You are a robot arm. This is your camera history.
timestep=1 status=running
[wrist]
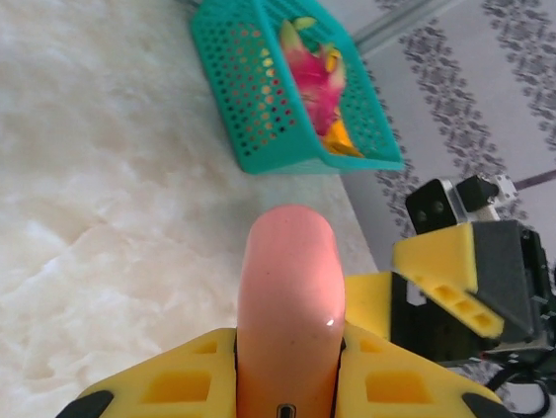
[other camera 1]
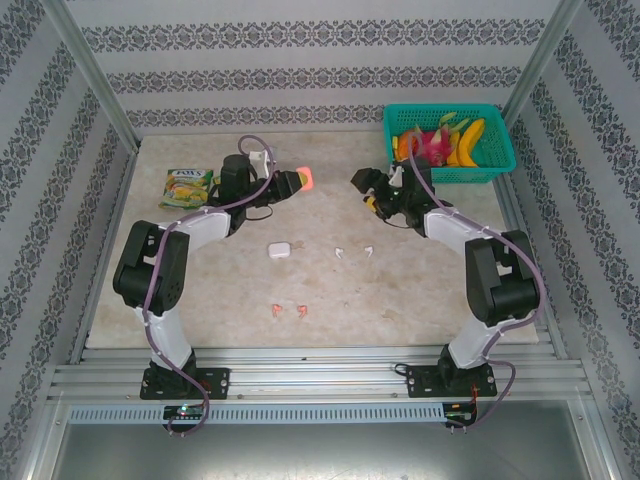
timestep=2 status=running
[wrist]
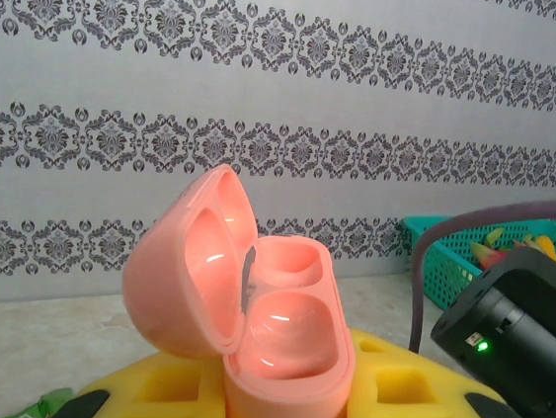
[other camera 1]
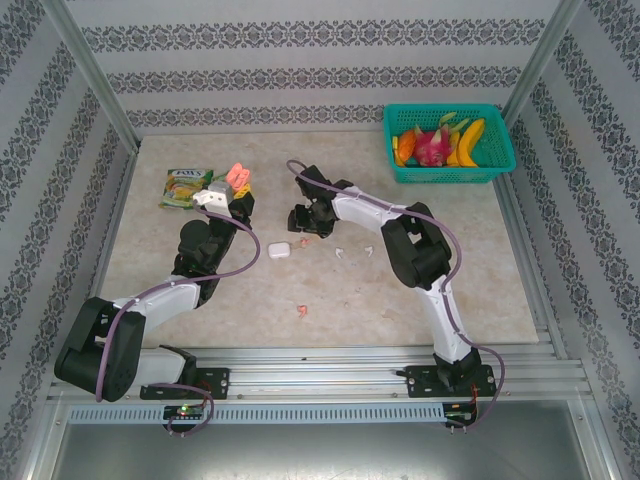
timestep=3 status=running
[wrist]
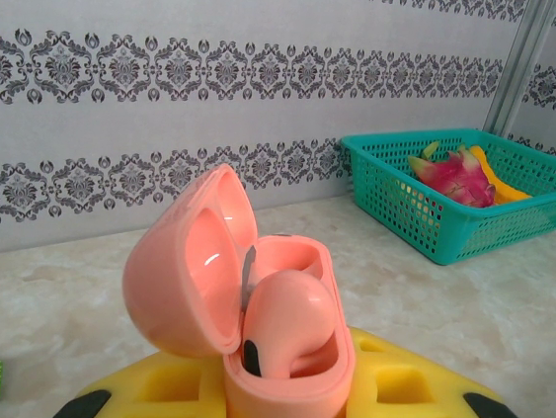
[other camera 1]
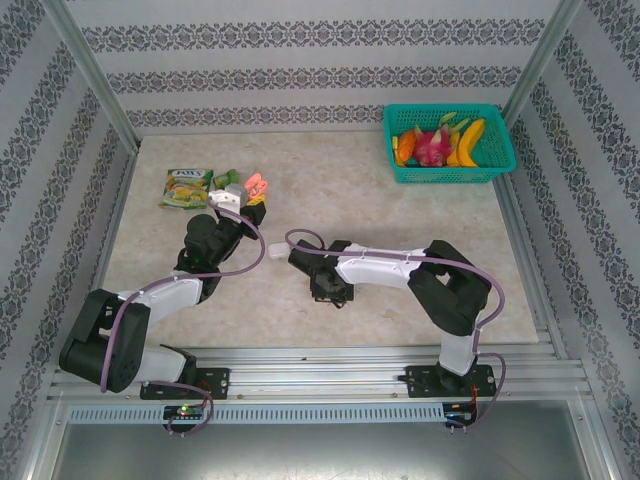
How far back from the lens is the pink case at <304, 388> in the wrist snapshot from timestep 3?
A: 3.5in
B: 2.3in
B: 2.3in
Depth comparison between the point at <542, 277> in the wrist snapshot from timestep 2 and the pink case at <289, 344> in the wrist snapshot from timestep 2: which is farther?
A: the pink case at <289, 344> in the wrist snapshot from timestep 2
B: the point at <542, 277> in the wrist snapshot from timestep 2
B: the point at <542, 277> in the wrist snapshot from timestep 2
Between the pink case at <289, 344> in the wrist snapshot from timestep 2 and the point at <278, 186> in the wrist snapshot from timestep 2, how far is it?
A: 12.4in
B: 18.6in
B: 18.6in
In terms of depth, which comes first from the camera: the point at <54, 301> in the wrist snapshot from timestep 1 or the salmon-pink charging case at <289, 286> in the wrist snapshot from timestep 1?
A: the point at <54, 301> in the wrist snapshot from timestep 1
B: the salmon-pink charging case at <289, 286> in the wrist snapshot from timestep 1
B: the salmon-pink charging case at <289, 286> in the wrist snapshot from timestep 1
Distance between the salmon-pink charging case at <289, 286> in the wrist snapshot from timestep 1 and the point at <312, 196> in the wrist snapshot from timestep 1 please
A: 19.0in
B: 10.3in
A: 19.0in
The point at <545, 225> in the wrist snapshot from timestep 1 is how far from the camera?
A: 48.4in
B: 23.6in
B: 23.6in
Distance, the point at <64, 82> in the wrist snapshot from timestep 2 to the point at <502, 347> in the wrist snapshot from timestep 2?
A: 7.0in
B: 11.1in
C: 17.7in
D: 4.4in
C: 17.7in
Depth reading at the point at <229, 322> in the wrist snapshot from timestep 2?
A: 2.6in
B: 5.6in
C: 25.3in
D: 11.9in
A: 2.6in
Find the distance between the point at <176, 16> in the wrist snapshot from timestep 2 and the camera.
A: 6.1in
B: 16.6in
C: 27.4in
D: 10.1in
B: 16.6in
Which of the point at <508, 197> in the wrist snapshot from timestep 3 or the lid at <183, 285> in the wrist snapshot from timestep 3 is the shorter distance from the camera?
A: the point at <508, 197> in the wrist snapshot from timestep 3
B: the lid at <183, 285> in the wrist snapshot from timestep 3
B: the lid at <183, 285> in the wrist snapshot from timestep 3
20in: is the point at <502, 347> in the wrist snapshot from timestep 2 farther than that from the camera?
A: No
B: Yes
A: No
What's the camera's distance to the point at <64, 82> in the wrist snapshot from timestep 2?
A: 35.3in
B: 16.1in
B: 16.1in
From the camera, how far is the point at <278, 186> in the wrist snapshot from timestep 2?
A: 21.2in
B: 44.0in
A: 21.2in
